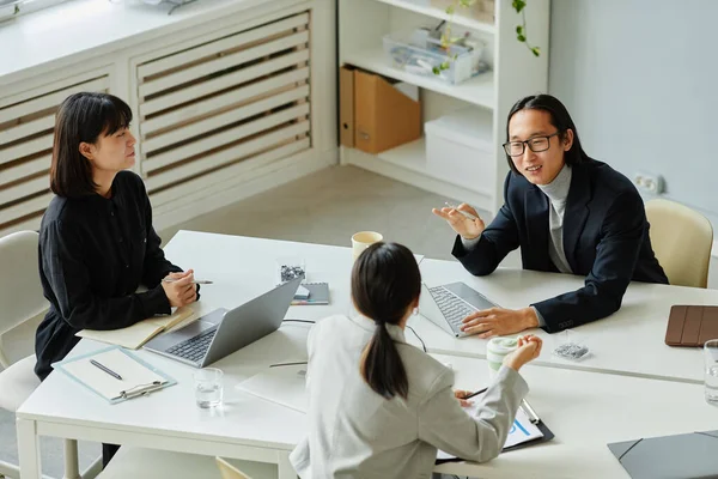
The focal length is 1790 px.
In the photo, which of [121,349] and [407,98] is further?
[407,98]

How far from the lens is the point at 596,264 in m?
4.77

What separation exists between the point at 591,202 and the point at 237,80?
332cm

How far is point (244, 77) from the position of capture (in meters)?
7.94

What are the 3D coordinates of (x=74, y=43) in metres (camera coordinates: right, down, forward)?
(-1.11, -0.77, 7.02)

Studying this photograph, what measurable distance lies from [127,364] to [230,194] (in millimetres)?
3814

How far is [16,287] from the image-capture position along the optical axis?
4995 millimetres

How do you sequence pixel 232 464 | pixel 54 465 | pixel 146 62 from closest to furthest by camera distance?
pixel 232 464, pixel 54 465, pixel 146 62

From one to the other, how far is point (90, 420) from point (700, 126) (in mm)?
3635

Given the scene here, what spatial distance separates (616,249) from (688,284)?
57 centimetres

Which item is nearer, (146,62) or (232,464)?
(232,464)

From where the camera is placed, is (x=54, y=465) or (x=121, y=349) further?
(x=54, y=465)

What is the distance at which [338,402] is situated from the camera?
365 centimetres

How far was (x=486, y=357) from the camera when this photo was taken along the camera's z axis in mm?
4406

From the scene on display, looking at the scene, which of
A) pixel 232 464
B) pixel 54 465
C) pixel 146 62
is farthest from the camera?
pixel 146 62

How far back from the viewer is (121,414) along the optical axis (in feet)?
13.4

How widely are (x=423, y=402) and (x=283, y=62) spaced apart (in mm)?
4652

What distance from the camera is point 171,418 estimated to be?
4.07 metres

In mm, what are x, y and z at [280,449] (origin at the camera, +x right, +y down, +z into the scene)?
(-172, 462, 3942)

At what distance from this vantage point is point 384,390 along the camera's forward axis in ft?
11.8

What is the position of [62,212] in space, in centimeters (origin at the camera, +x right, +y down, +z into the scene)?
(-77, -7, 463)

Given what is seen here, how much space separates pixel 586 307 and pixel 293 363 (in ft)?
2.56

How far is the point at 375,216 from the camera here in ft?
26.1
